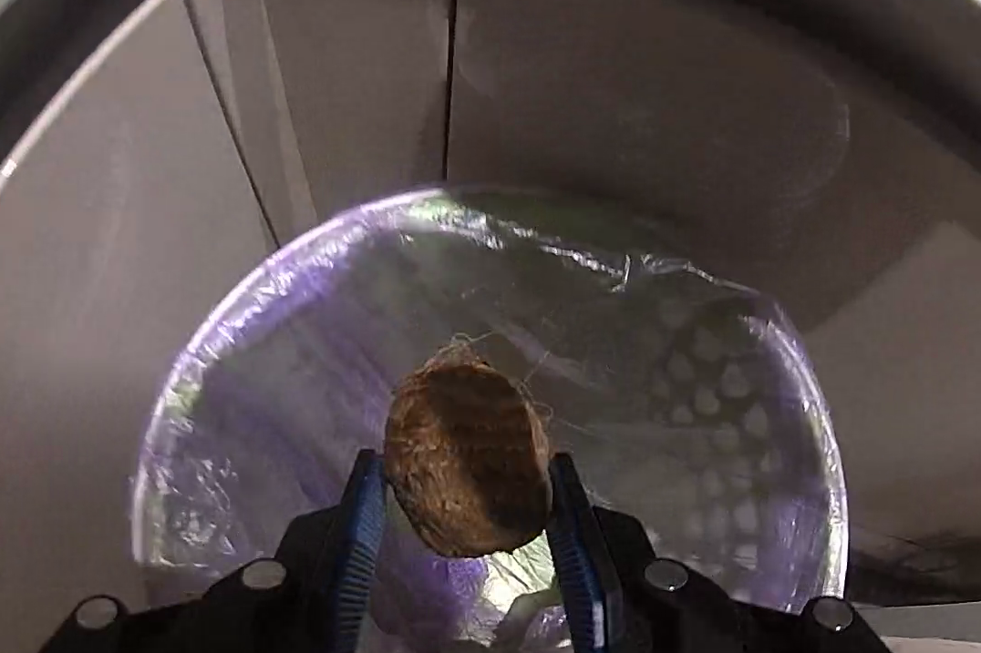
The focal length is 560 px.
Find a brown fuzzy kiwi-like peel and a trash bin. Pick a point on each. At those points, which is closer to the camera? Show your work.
Brown fuzzy kiwi-like peel: at (466, 459), depth ~ 10.3 cm
Trash bin: at (790, 439), depth ~ 19.8 cm
Depths: 10.3 < 19.8
Answer: brown fuzzy kiwi-like peel
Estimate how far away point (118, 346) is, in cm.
17.5
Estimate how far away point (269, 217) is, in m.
0.267
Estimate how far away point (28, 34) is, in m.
0.090
